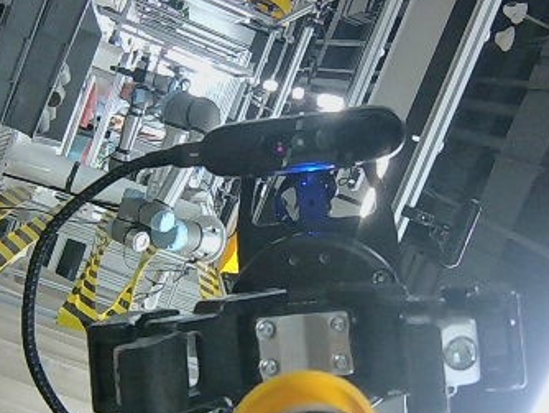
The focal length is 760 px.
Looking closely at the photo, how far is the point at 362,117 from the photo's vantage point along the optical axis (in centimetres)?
31.2

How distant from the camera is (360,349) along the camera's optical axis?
0.764ft

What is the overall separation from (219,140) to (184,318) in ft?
0.306

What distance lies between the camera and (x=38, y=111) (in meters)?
1.941

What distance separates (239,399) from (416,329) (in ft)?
0.199

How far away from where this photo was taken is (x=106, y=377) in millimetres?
229

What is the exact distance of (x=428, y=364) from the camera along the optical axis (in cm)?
21.1

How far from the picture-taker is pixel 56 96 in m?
2.083

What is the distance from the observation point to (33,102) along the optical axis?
1934 millimetres

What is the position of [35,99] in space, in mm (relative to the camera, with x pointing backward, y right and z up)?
(-1933, -604, 270)

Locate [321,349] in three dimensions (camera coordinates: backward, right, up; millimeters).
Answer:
(-235, 15, -44)

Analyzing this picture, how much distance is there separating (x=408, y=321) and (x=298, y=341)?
3.6cm

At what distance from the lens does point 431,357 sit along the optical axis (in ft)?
0.691

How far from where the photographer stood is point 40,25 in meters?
1.905

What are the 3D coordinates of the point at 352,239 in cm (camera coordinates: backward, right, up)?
(-29.3, 3.0, -1.3)

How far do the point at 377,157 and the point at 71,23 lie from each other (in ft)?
5.764
